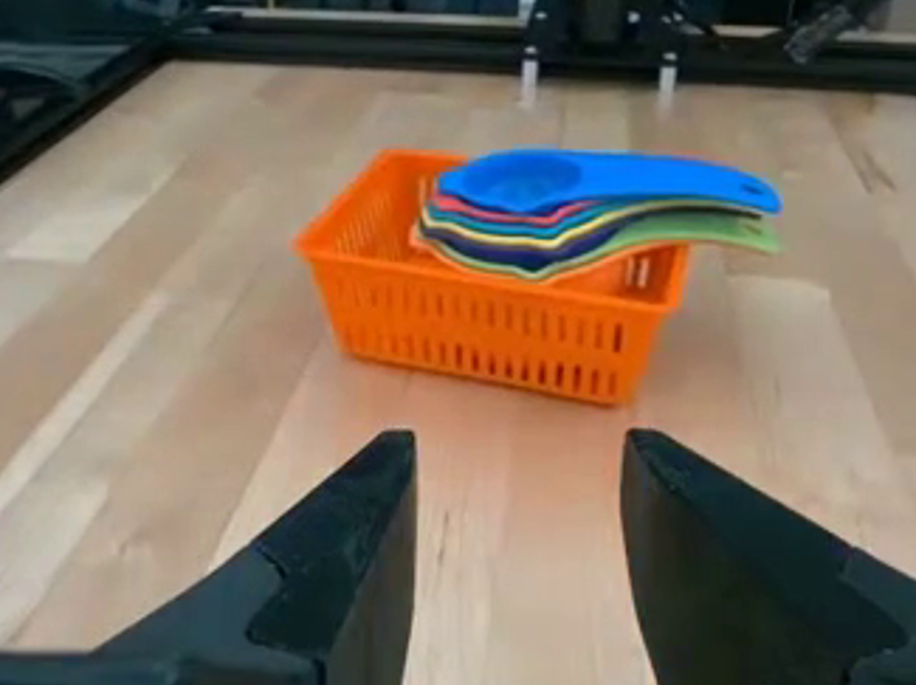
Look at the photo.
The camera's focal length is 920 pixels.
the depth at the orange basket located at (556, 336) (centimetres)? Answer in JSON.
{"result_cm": 35.0}
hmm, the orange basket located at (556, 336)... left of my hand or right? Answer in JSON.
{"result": "right"}
